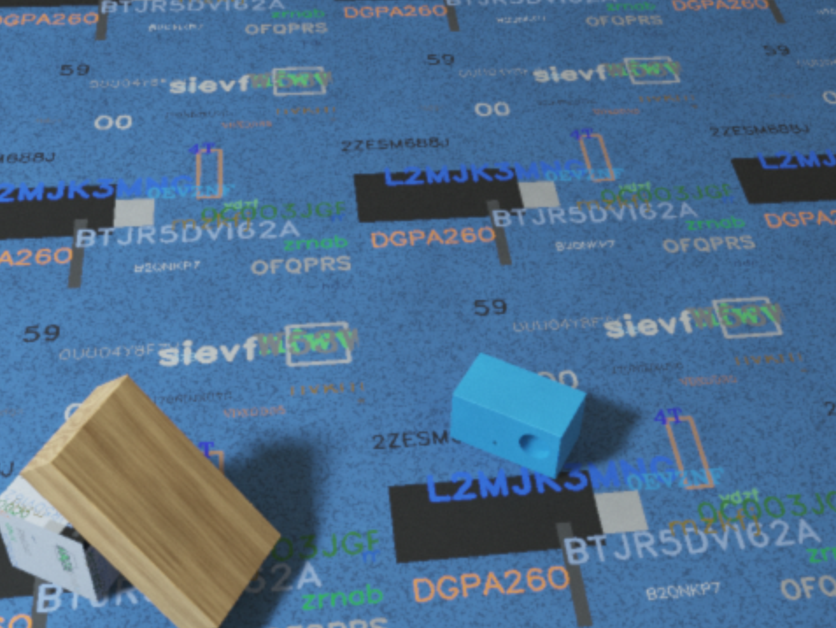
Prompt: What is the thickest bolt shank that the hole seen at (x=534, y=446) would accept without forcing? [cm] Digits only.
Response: 2

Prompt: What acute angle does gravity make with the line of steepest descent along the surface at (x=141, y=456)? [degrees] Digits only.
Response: 44

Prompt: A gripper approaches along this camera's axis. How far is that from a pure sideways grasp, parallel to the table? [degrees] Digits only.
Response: 45

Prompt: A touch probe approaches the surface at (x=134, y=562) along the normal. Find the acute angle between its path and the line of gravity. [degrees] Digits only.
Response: 90

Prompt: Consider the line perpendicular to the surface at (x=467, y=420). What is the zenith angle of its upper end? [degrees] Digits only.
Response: 90

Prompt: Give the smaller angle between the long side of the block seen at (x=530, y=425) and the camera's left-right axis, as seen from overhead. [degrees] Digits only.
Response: 27

